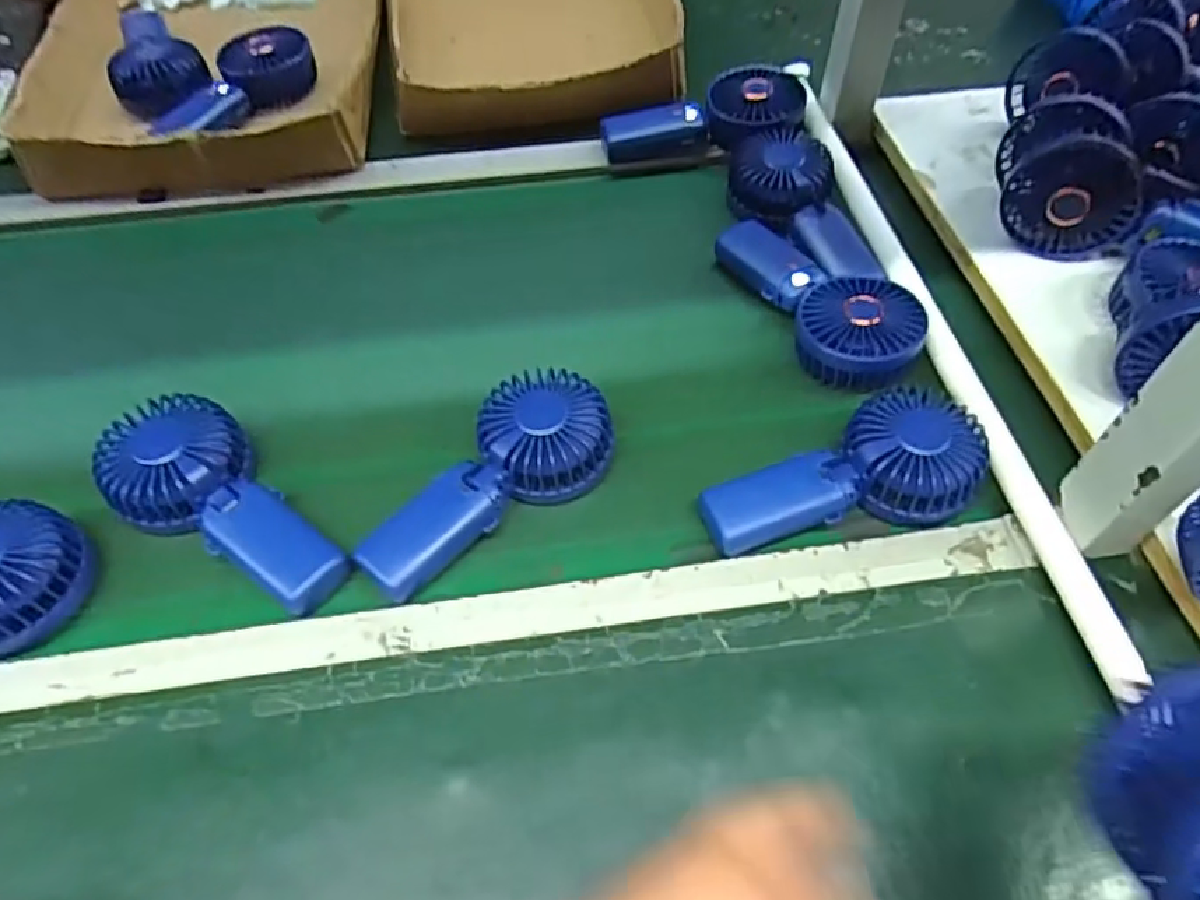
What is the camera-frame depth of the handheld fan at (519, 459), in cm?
49.9
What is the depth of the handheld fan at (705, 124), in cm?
70.5
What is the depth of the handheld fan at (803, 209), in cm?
64.6
